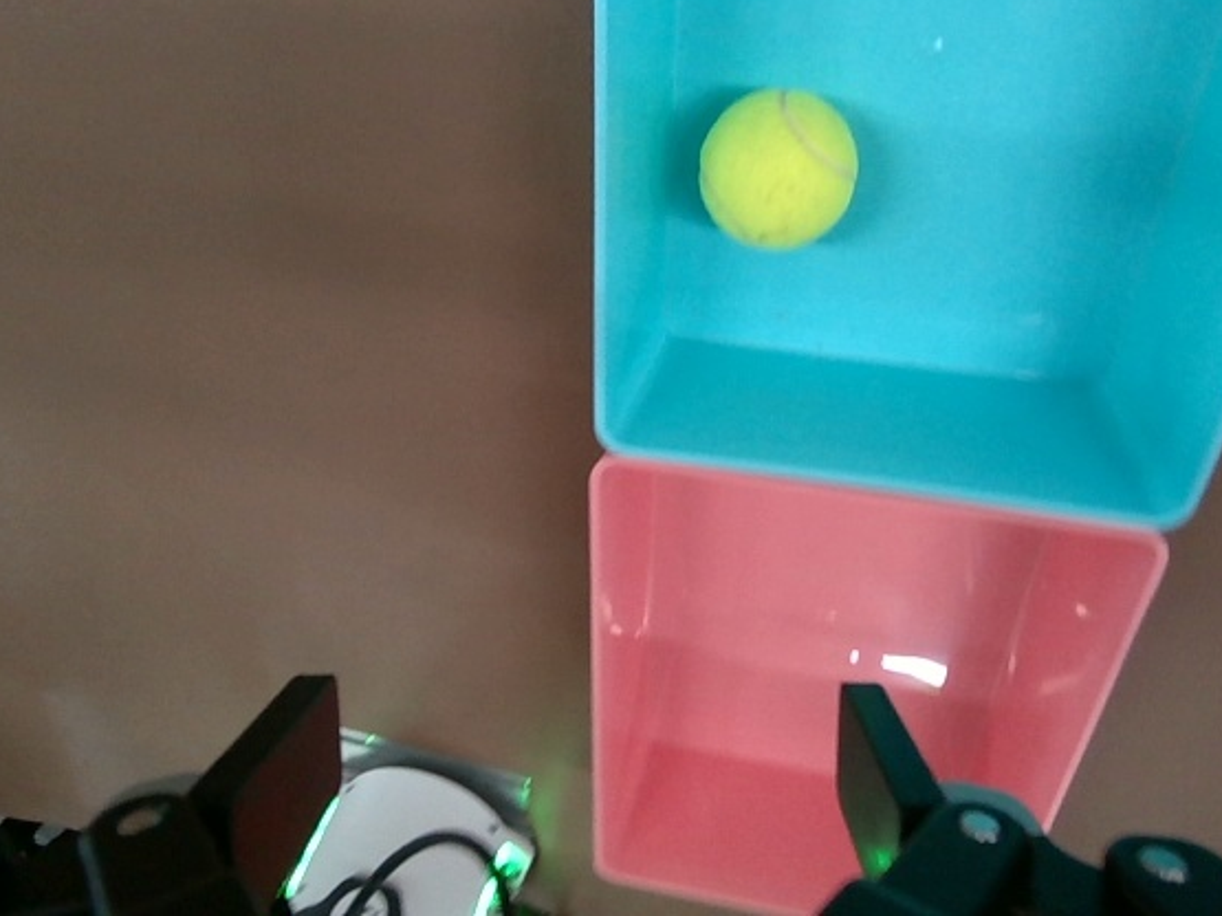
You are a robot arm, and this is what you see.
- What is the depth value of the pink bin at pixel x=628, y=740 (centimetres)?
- ~54.0 centimetres
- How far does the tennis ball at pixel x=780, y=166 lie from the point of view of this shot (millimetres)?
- ~331 millimetres
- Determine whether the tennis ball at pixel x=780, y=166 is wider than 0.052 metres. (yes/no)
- Yes
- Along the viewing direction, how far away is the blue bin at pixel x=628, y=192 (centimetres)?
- ~33.4 centimetres
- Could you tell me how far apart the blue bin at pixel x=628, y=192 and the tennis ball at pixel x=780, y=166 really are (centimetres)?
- ~6.0 centimetres
